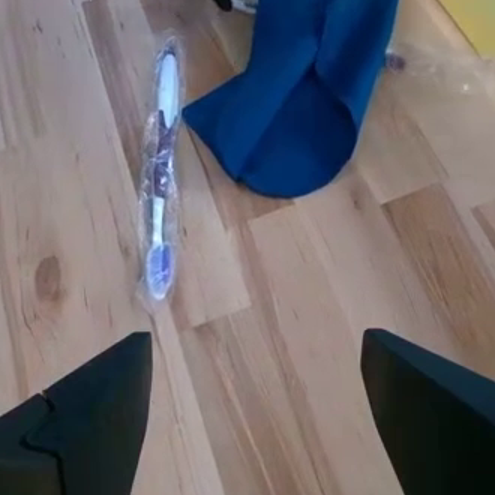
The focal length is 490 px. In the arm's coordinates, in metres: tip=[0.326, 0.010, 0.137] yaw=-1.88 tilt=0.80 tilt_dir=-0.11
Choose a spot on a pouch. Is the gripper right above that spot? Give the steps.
Pouch: at (308, 87)
Going straight down, the gripper lands at: (301, 422)
Offset right in the image ≈ 0.018 m
Offset up in the image ≈ 0.194 m
Image right, in the arm's axes = (cos(yaw), sin(yaw)) = (cos(-1.88), sin(-1.88)) = (-0.304, -0.953)
Image up, in the arm's axes = (-sin(yaw), cos(yaw)) = (0.953, -0.304)
Move = offset right × image right + offset up × image up = 0.018 × (-0.304, -0.953) + 0.194 × (0.953, -0.304) = (0.179, -0.076) m
New position = tip + move = (0.326, 0.010) + (0.179, -0.076) = (0.505, -0.066) m
Distance to move = √(0.179² + (-0.076)²) = 0.194 m
Lined up (within 0.02 m)? 0.194 ≥ 0.02, so no
